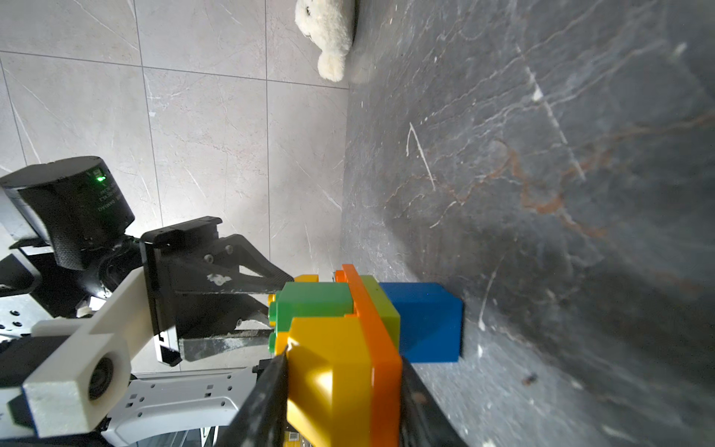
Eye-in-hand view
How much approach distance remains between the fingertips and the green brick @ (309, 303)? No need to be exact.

29 millimeters

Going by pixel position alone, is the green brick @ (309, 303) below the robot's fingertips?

no

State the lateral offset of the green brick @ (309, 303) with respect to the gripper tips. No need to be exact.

left 18 millimeters

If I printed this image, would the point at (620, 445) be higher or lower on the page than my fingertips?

lower

